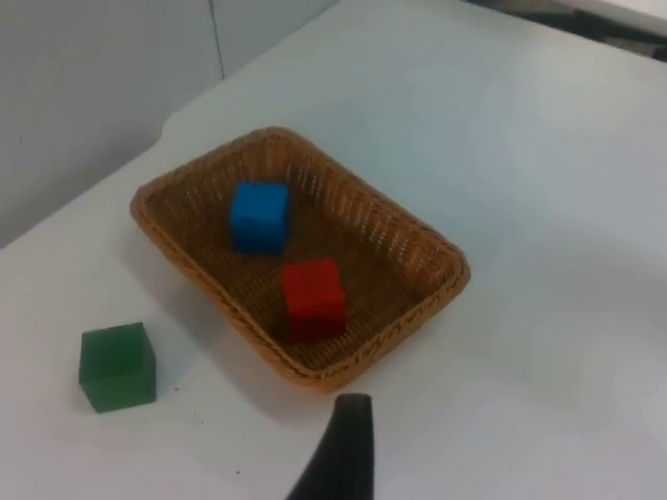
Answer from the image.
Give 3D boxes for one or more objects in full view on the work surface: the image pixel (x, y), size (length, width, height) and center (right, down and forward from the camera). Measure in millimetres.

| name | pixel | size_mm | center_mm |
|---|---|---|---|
| green cube | [118, 365] | [53, 49, 51] | [-174, 101, 532] |

